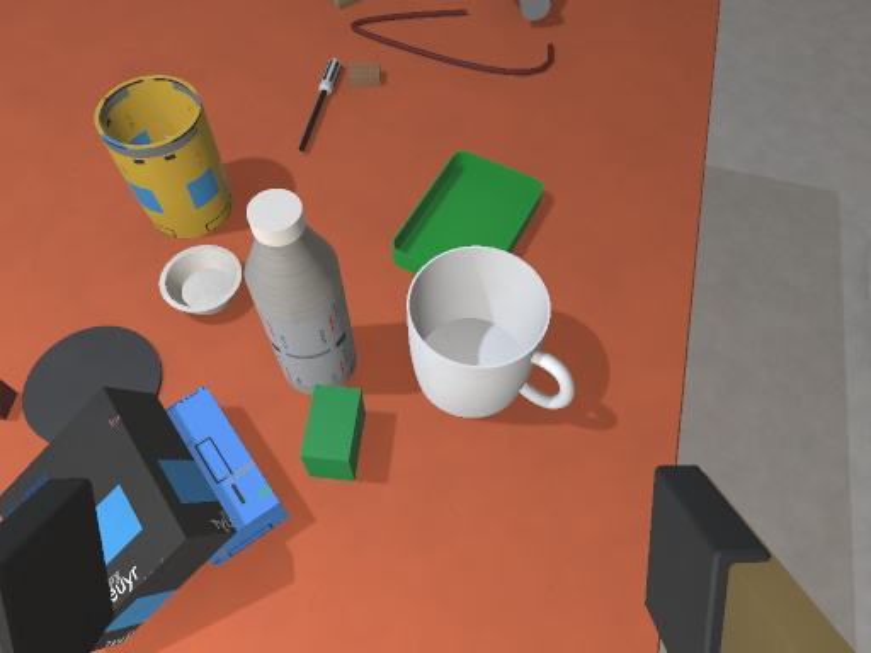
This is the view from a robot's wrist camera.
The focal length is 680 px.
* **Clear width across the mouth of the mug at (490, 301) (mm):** 91
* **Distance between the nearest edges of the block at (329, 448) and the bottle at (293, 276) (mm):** 12
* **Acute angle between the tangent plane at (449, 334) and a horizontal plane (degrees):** 1
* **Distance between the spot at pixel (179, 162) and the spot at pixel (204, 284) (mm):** 99
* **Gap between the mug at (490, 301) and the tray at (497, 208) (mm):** 16
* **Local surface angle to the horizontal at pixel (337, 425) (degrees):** 0
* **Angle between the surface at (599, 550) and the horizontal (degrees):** 0
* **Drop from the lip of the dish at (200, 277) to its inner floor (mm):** 16
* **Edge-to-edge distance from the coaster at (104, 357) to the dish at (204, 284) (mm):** 33
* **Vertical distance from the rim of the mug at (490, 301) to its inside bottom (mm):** 88
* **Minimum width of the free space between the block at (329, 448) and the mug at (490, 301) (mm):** 42
